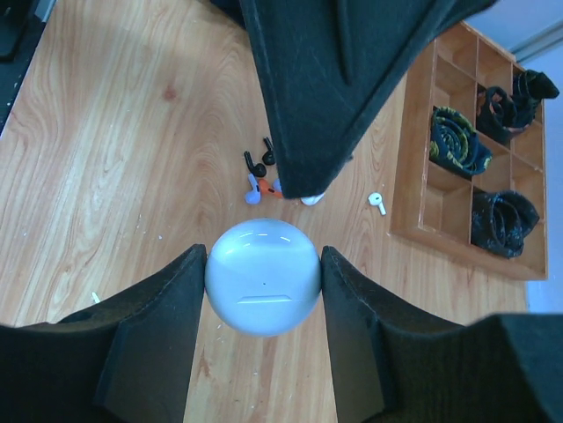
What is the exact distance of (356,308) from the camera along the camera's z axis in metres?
0.086

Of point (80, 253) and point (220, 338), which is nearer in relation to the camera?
point (80, 253)

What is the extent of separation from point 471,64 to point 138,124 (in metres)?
0.491

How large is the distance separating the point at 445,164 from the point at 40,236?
0.439m

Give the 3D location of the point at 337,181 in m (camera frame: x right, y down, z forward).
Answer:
(0.071, -0.034, 0.415)

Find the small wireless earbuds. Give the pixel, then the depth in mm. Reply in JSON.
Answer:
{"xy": [260, 173], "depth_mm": 363}

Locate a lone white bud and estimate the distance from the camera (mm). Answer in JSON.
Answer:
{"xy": [376, 202], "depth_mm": 428}

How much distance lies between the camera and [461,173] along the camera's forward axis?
433 mm

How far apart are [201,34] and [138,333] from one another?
1.212 feet

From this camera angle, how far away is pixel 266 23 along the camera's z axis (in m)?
0.089

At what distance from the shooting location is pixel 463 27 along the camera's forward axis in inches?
20.32

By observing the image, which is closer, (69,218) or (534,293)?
(69,218)

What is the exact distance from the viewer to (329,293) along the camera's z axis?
4.97 inches

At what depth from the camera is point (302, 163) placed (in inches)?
3.96

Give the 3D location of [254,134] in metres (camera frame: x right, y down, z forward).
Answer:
(-0.027, -0.082, 0.376)

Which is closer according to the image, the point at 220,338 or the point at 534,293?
the point at 220,338

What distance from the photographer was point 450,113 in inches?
17.70

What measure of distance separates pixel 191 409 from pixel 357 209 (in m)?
0.276

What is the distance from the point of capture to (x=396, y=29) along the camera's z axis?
0.088 m
